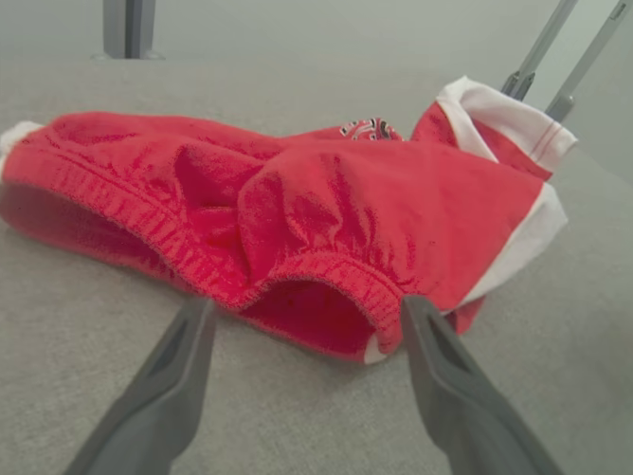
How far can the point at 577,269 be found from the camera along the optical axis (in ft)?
1.111

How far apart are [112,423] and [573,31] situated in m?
1.320

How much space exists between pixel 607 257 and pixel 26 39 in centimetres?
67.0

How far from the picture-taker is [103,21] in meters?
0.617

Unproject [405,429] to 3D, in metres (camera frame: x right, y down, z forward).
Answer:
(0.038, 0.083, 0.193)

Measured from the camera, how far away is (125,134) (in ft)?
0.656

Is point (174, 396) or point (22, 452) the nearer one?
point (174, 396)

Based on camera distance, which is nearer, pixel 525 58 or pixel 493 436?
pixel 493 436

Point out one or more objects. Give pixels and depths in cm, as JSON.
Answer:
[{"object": "garment", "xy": [280, 199], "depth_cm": 19.0}]

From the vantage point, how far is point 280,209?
0.190 meters

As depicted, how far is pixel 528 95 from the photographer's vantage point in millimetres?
1216

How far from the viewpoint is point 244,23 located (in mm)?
731

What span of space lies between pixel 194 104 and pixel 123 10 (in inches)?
15.05

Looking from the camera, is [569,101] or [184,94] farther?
[569,101]

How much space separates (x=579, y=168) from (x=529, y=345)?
1.093 ft

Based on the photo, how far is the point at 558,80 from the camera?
1.149 meters

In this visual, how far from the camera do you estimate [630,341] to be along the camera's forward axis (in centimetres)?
29.6

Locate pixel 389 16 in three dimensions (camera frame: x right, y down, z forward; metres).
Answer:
(0.135, -0.399, 0.875)
